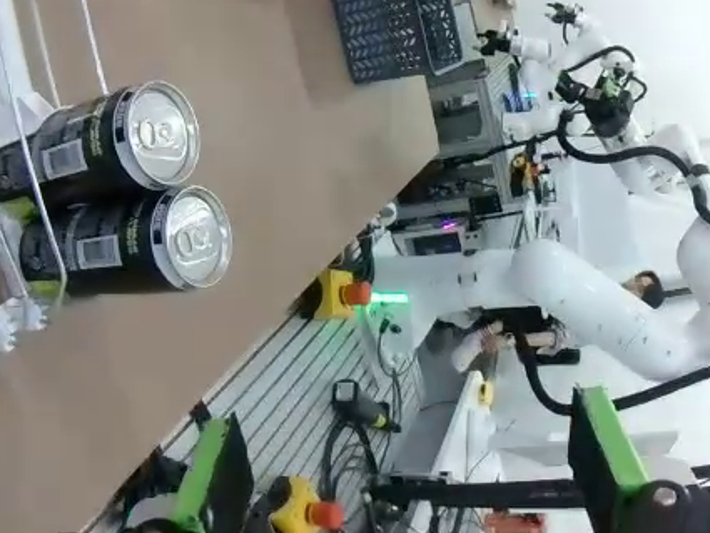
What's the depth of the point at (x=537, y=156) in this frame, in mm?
3085 mm
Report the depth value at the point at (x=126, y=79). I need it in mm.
461 mm
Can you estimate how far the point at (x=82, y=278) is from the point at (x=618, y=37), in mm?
4262 mm
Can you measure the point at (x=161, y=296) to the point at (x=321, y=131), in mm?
364 mm
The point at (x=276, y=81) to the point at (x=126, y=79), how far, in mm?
242 mm
